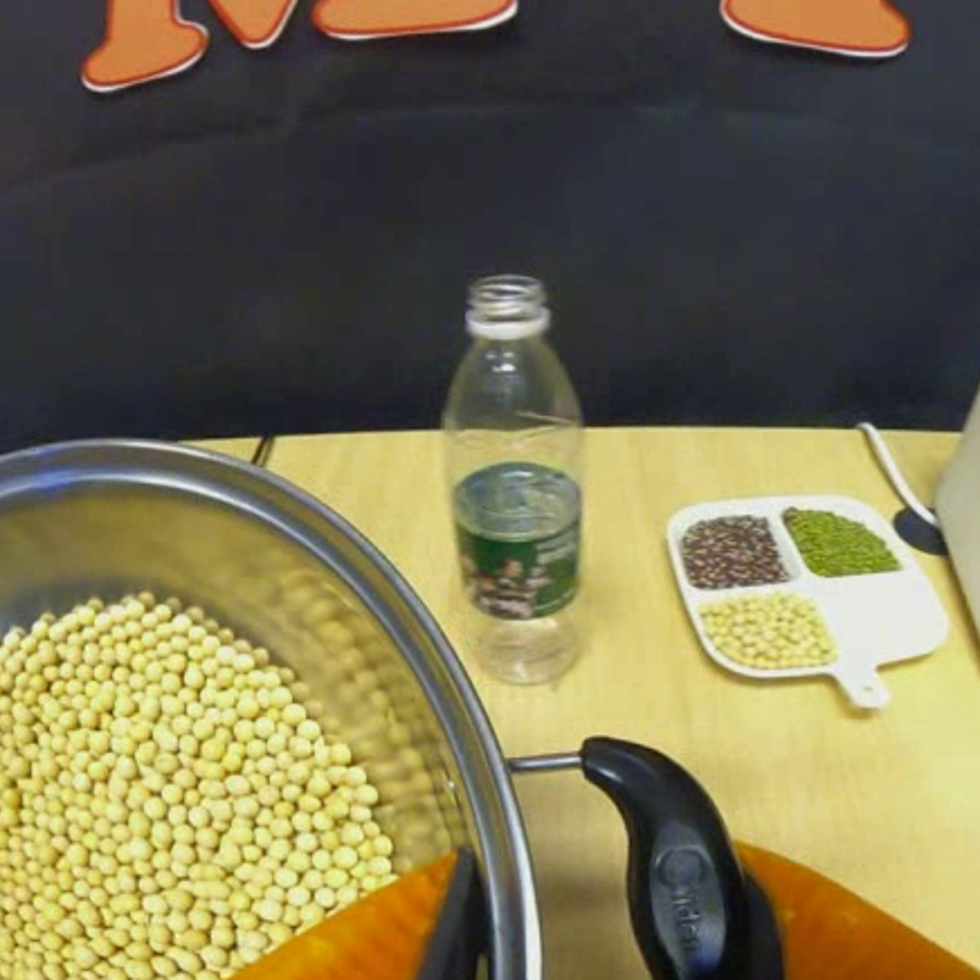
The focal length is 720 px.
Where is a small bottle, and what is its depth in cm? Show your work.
Location: (509, 405)
Opposite edges: (448, 478), (578, 478)
Size in pixels = 578 - 448 = 130 px
Actual size ≈ 5.3 cm
Depth = focal length * actual size / size in pixels = 720 * 5.3 / 130 = 29.4 cm
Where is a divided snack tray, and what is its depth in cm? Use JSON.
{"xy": [877, 608], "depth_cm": 38.8}
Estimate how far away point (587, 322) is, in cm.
57.3
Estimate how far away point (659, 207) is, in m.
0.51
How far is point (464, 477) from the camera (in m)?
0.29
